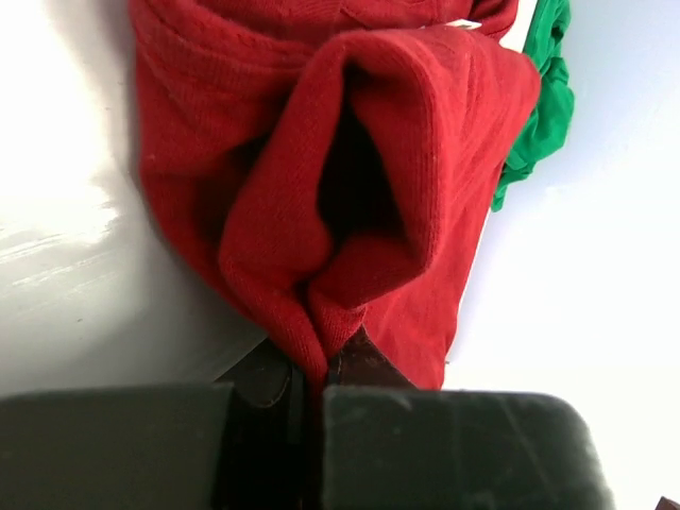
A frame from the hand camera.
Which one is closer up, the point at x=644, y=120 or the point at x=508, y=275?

the point at x=644, y=120

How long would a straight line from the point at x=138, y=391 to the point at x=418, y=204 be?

~6.1 cm

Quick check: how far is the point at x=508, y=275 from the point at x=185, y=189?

~73.5 cm

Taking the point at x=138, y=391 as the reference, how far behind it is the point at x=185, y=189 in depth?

~5.0 cm

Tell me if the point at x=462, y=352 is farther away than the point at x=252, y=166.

yes

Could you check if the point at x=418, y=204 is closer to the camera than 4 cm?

no

